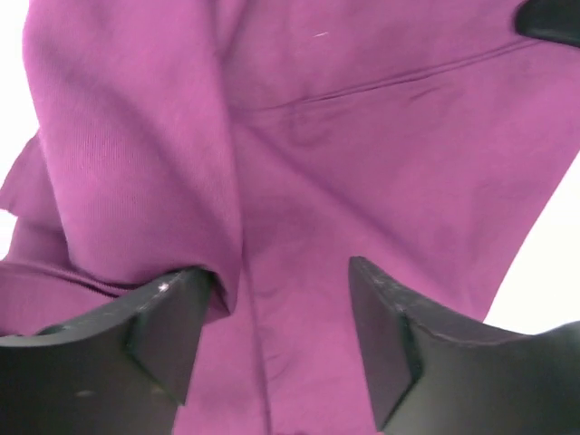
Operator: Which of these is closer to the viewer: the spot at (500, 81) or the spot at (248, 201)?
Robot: the spot at (248, 201)
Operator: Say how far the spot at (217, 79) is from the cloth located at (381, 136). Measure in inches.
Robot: 4.6 inches
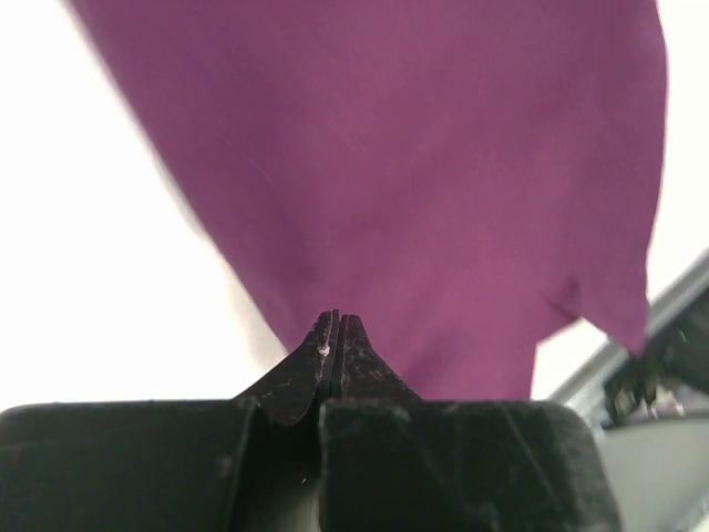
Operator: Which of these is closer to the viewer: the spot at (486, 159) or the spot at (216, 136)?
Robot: the spot at (216, 136)
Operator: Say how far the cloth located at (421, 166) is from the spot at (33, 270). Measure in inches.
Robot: 6.8 inches
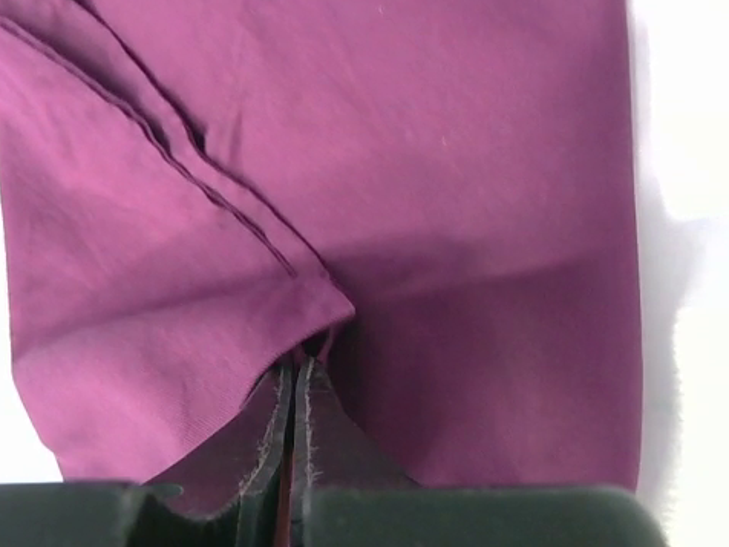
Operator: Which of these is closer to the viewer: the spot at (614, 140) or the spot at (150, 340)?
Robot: the spot at (614, 140)
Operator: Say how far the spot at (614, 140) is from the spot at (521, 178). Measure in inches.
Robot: 0.9 inches
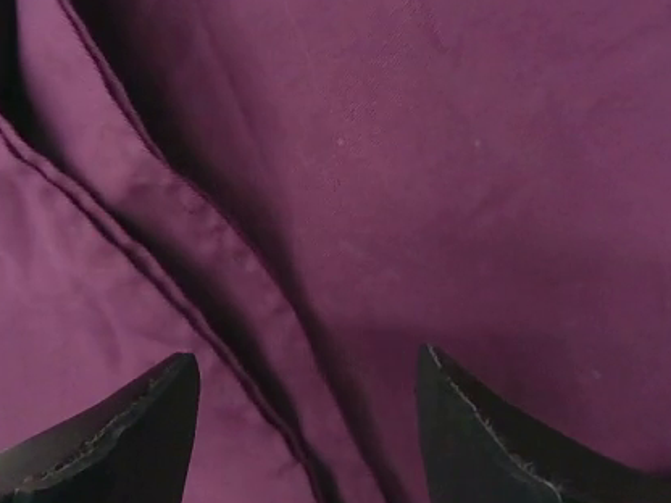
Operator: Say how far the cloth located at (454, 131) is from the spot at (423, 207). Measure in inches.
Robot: 0.8 inches
